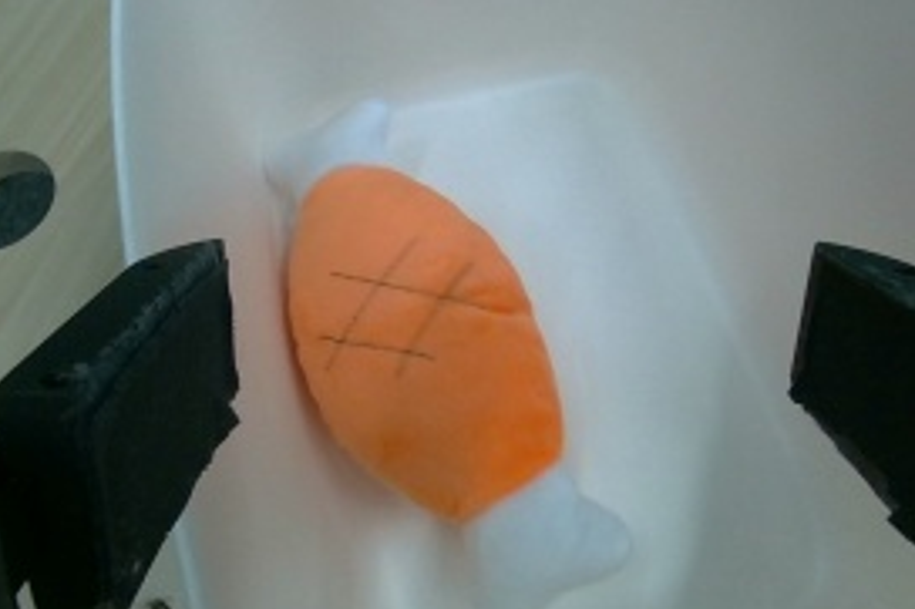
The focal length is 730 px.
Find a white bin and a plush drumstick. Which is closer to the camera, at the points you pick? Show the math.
White bin: pixel (711, 75), depth ≈ 27.8 cm
Plush drumstick: pixel (422, 358), depth ≈ 21.3 cm
Compare the depths: 21.3 < 27.8
Answer: plush drumstick
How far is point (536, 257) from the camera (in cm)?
29.0
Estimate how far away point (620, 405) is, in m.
0.265
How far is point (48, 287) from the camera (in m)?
0.289
